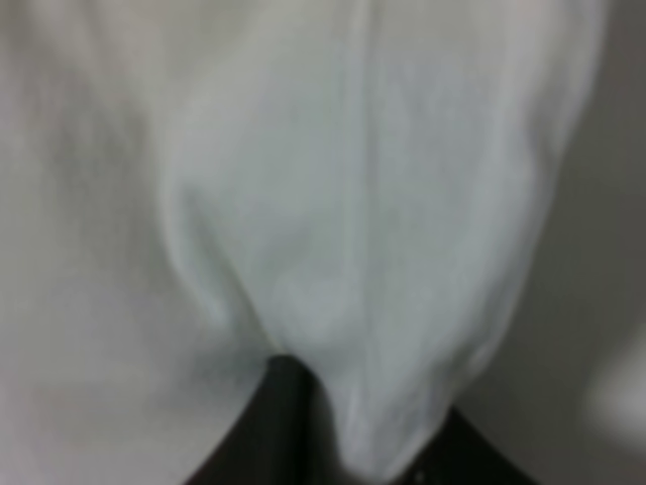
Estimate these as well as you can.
Tell me how far into the scene pixel [28, 461] sits, measured from the camera.
84 millimeters
I need to know: is pixel [99, 409] over 200 millimeters from the camera? Return a boolean.
False
What is the distance between the camera and pixel [63, 454]?
93 millimeters
depth of pixel [68, 416]
95 millimeters
Compute the depth of pixel [638, 397] in camera coordinates.
97 millimeters
Any idea how far pixel [95, 385] is from pixel [28, 461]?
26 millimeters
How far is pixel [50, 415] from me, looking through this camera?
95 millimeters
